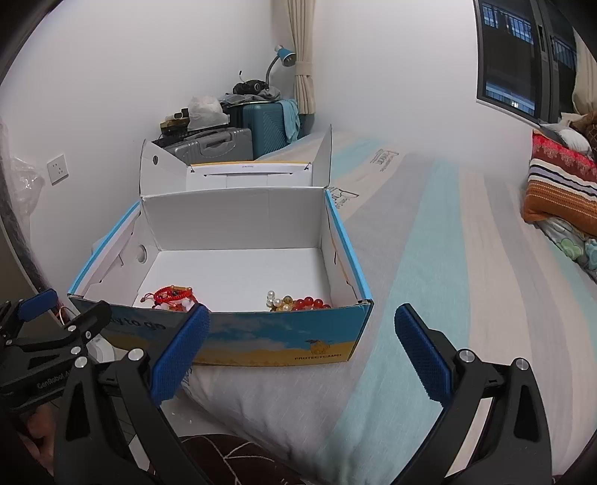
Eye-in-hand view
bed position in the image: (429, 261)
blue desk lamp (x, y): (284, 56)
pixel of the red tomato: No red tomato in this image
